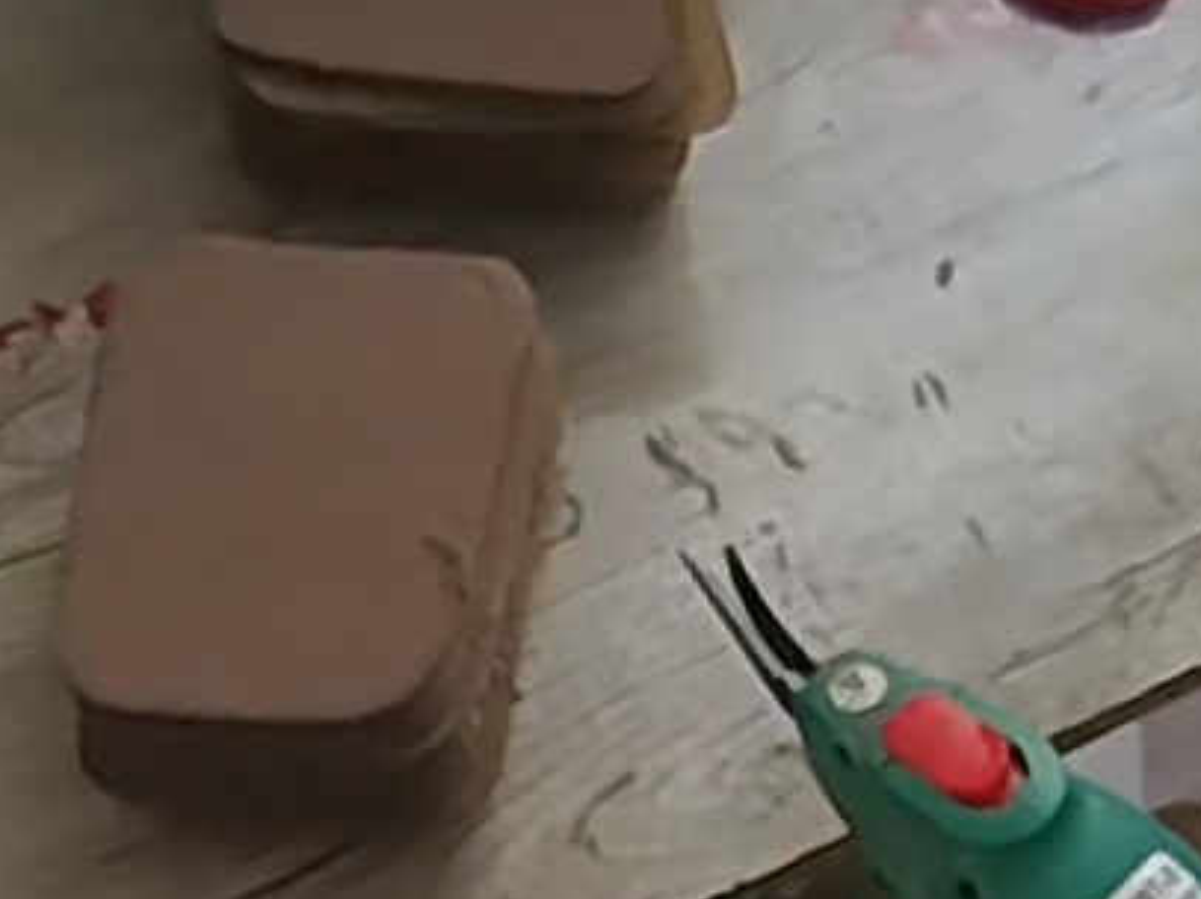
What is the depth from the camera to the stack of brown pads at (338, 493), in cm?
48.5
